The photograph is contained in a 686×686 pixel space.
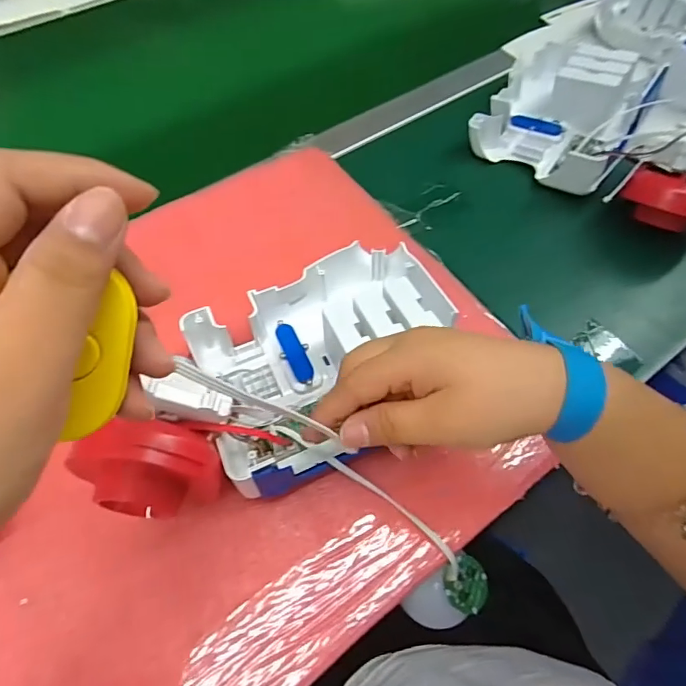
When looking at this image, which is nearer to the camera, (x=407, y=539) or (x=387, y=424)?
(x=387, y=424)

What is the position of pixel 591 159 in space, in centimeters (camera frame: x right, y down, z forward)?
(22.5, -16.8, 44.2)

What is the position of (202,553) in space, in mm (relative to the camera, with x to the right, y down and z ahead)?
(-89, 132, 314)

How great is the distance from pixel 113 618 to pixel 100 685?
0.106ft

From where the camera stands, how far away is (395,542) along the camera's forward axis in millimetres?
318

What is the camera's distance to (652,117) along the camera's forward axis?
53.7cm

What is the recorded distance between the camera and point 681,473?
0.251 metres

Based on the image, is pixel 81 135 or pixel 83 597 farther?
pixel 81 135

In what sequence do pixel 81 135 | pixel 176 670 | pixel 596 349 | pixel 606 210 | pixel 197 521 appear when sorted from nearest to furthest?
pixel 176 670 < pixel 197 521 < pixel 596 349 < pixel 606 210 < pixel 81 135

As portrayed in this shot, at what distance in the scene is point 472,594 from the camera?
34.6 cm

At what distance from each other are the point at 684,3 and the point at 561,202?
0.334m

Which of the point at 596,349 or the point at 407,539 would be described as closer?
the point at 407,539

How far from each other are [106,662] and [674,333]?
1.547 feet

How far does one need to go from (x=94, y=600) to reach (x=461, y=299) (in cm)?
33.1

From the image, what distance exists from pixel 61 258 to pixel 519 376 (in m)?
0.190

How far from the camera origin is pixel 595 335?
40.9cm

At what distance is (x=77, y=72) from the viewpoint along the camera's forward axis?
0.820 metres

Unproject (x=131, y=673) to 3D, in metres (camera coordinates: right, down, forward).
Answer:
(-0.121, 0.187, 0.284)

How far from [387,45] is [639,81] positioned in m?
0.492

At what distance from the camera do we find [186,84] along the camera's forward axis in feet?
3.036

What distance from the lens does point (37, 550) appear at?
309mm

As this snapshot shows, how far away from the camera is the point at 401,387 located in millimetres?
238

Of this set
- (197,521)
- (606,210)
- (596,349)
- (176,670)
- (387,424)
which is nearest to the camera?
(387,424)
